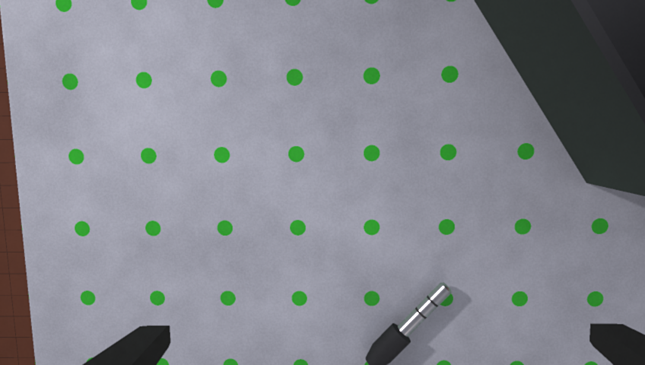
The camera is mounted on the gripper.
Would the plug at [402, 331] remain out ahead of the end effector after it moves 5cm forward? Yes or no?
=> yes
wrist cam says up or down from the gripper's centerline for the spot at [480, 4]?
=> up
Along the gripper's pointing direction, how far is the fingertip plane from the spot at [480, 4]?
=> 8.8cm
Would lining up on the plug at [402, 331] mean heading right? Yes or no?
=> yes
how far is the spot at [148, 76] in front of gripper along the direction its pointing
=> 9.3cm
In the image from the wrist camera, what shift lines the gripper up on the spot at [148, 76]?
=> 9.4cm to the left, then 7.5cm up
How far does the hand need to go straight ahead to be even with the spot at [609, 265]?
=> 9.0cm
